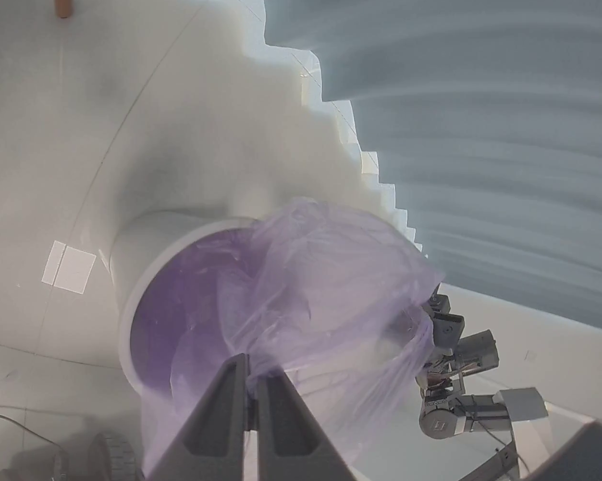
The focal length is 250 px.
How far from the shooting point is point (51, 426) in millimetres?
266

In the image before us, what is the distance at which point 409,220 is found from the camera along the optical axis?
3.904 ft

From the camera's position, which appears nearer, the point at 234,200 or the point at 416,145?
the point at 234,200

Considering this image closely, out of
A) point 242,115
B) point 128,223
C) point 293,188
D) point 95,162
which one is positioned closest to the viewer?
point 95,162

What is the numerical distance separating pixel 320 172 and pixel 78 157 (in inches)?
22.18

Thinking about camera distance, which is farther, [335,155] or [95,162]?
[335,155]

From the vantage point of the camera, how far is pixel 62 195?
25.8 cm

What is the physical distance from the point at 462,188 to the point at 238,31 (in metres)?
0.739

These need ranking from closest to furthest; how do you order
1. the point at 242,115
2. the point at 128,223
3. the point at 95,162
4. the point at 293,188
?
the point at 95,162, the point at 128,223, the point at 242,115, the point at 293,188

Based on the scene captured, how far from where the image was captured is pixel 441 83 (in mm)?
412

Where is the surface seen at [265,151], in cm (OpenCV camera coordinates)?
(-7.3, -19.5, 52.4)

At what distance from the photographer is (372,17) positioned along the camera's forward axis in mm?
374

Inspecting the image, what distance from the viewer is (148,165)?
0.351 m

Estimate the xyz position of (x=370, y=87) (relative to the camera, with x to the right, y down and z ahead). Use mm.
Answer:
(170, -340, 509)

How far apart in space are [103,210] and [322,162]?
1.785 feet

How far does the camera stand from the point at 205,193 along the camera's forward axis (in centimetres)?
44.1

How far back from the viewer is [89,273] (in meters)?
0.311

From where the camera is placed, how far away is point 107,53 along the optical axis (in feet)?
0.817

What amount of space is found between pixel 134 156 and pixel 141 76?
5.43 inches

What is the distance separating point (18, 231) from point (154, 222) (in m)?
0.220

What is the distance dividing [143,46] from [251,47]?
0.235 m

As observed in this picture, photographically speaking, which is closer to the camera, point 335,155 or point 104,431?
point 104,431

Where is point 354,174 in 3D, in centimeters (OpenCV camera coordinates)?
(17.9, -21.3, 80.2)
